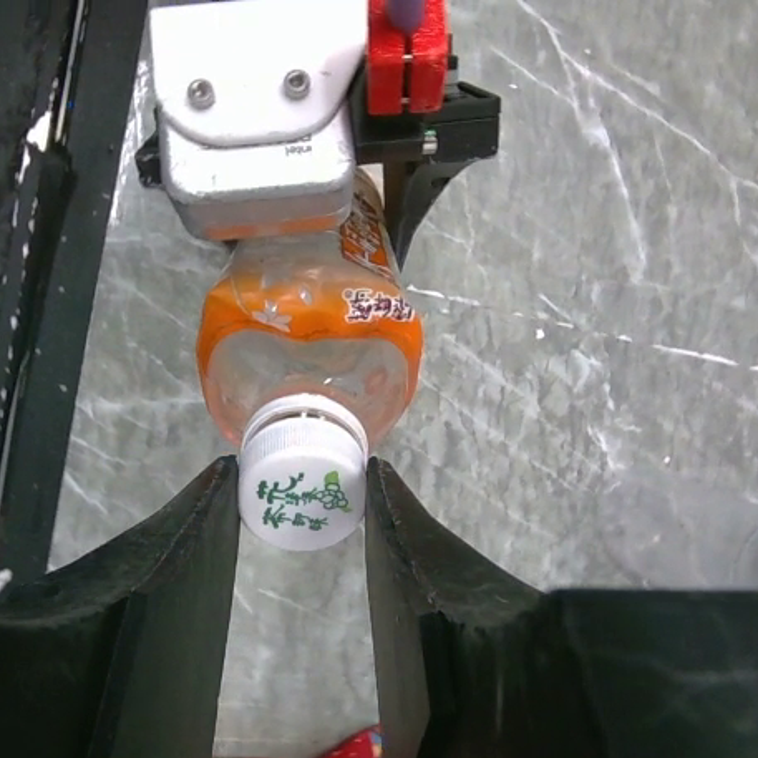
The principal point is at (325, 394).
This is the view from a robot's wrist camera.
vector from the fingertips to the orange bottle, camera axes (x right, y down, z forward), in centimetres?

(0.1, -3.3, 3.2)

